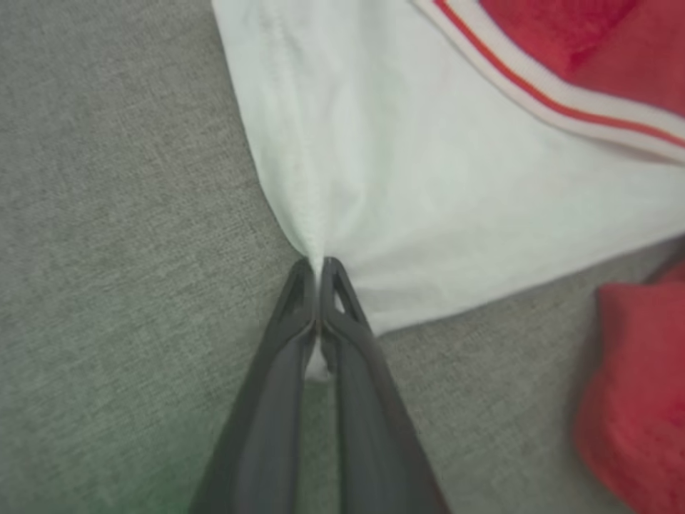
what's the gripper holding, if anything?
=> it's pinching the corner of a piece of white fabric.
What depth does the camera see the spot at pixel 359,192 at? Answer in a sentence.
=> The spot at pixel 359,192 sits 10.2 cm from the camera.
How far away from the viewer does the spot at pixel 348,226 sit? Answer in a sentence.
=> The spot at pixel 348,226 has a depth from the camera of 10.0 cm.
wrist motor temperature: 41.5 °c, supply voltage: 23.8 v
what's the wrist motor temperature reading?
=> the wrist motor is at 41.5 °c.
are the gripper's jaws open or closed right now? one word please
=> closed
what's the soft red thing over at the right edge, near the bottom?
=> it looks like a bunched-up piece of red cloth.
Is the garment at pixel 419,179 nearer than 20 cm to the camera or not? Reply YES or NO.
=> YES
